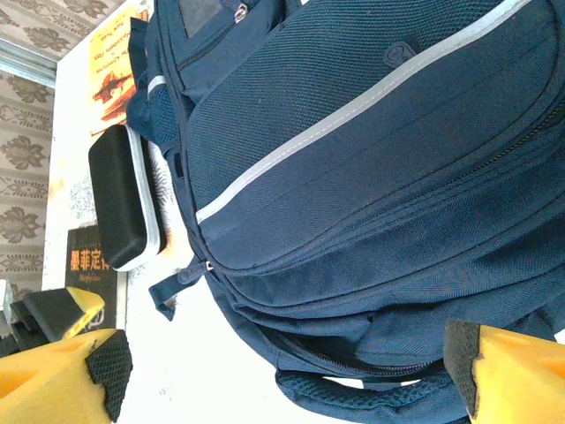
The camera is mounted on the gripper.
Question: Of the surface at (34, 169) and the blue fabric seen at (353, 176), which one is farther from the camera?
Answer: The surface at (34, 169).

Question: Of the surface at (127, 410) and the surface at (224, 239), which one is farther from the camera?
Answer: The surface at (127, 410).

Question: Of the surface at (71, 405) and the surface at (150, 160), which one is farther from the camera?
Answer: The surface at (150, 160).

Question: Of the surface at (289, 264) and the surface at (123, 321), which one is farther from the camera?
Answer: The surface at (123, 321).

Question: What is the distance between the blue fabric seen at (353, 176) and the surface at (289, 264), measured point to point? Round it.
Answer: 6 cm.

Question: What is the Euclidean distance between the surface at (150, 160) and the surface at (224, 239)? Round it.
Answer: 25 cm.

